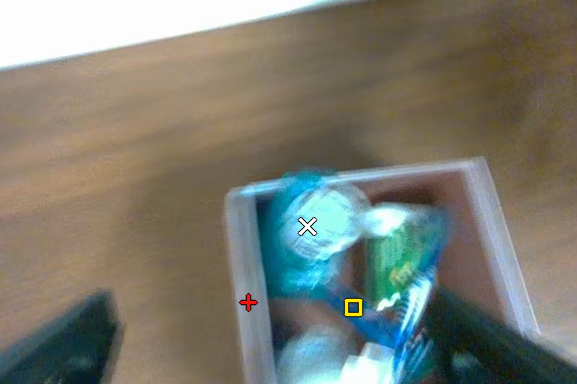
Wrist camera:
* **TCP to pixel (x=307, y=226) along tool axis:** 74 mm
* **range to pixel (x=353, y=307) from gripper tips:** 268 mm
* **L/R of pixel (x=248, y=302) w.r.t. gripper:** left
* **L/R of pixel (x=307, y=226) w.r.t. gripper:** right
